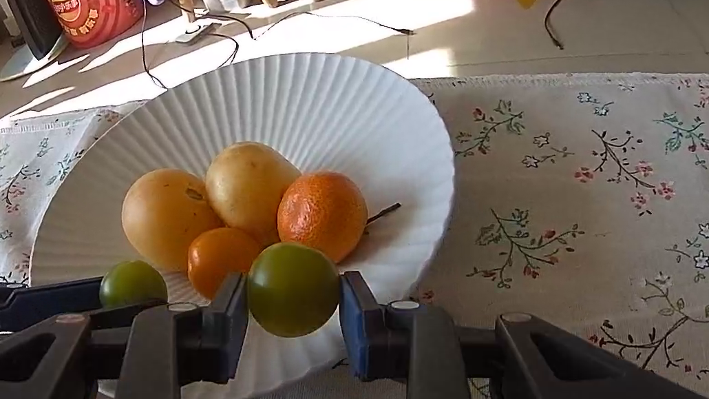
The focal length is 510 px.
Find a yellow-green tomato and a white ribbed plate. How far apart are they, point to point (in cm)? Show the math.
Yellow-green tomato: at (294, 287), depth ~ 13.5 cm
White ribbed plate: at (332, 112), depth ~ 26.7 cm
Offset in the image plane ~ 6.4 cm
Depth offset = 26.7 - 13.5 = 13.2 cm
Total distance = sqrt(offset in the image plane**2 + depth offset**2) = sqrt(6.4**2 + 13.2**2) = 14.7 cm
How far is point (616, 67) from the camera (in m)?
0.725
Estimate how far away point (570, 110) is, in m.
0.256
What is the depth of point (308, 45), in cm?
101.0
